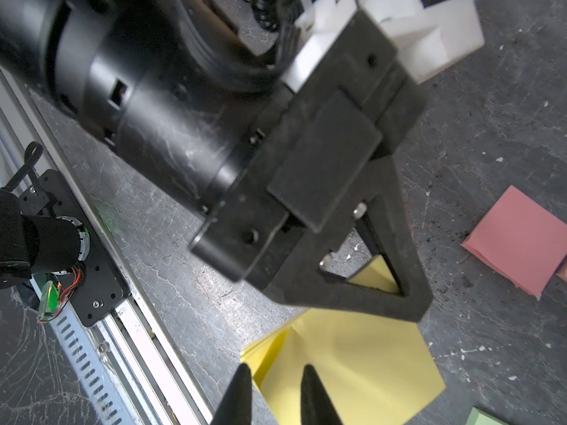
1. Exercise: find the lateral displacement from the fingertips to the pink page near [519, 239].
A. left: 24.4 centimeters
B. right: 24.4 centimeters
B. right: 24.4 centimeters
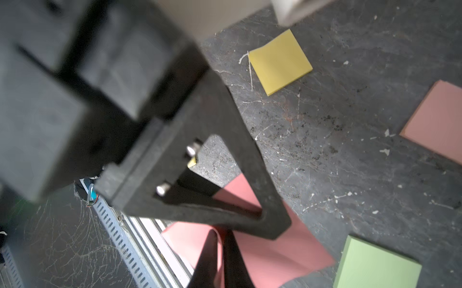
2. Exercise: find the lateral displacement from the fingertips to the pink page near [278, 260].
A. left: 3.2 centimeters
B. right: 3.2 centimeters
B. right: 3.2 centimeters
